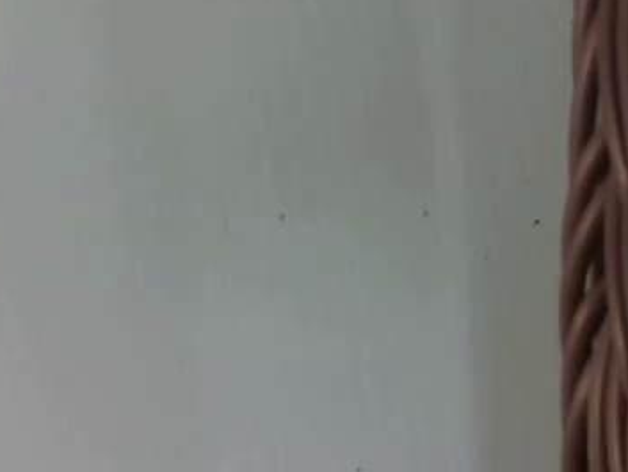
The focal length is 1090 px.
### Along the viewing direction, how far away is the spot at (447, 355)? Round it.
Approximately 10 in.

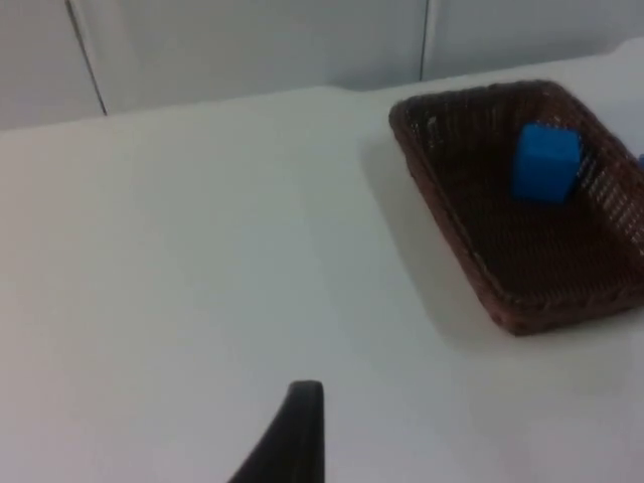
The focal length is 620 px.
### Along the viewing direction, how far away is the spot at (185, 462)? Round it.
Approximately 17 in.

